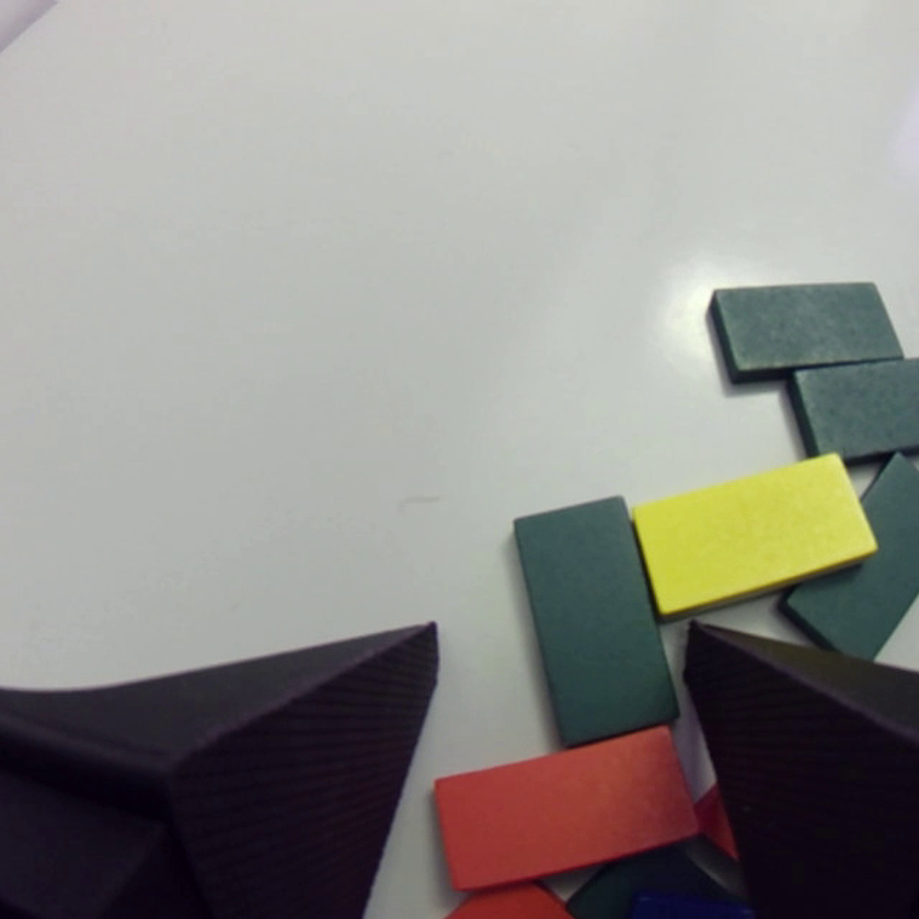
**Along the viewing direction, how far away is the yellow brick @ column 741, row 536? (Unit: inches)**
roughly 4.4 in

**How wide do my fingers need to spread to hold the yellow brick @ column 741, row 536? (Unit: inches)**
roughly 0.8 in

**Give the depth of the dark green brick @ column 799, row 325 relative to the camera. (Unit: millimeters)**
roughly 132 mm

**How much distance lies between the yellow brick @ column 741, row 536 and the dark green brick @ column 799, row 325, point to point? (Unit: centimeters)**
roughly 5.1 cm

